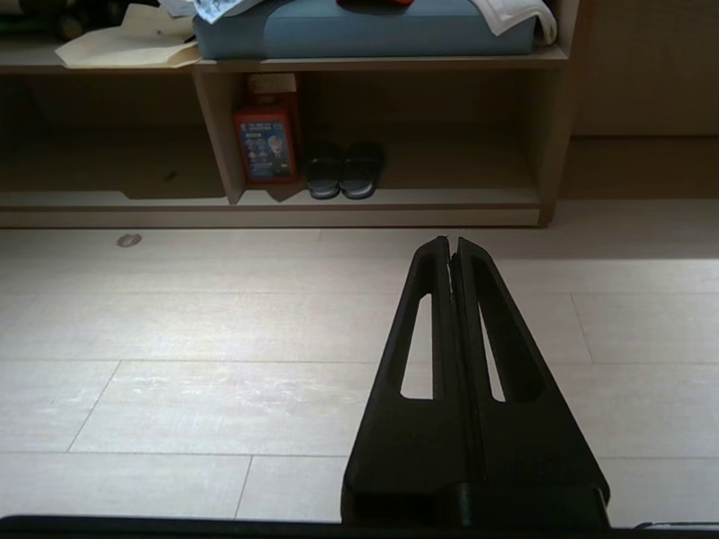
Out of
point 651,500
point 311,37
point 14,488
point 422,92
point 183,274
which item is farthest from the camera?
point 422,92

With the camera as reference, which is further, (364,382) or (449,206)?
(449,206)

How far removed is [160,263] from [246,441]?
22.97 inches

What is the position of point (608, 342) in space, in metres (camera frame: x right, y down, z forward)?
(0.502, 0.147, 0.936)

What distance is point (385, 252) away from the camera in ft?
3.97

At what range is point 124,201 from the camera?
52.78 inches

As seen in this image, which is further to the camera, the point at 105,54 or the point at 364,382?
the point at 105,54

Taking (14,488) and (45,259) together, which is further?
(45,259)

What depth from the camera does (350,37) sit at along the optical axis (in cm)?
101.8

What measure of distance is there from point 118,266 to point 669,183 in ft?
4.98

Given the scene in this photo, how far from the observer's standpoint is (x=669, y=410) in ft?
2.65

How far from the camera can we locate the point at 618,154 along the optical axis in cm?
149.2

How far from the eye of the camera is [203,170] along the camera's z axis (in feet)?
4.72

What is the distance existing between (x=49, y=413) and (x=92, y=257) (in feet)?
1.54

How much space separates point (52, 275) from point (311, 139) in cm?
78.5

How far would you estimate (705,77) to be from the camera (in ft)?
4.69

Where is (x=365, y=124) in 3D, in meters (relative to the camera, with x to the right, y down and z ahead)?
(0.024, -0.473, 1.602)

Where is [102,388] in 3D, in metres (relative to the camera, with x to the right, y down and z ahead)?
(-0.479, 0.224, 0.958)

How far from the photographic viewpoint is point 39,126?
1.72 meters

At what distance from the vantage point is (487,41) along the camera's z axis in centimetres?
99.0

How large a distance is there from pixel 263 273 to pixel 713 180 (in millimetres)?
1314

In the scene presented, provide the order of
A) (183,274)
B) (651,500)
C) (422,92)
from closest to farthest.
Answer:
(651,500) < (183,274) < (422,92)

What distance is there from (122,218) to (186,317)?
0.43 metres
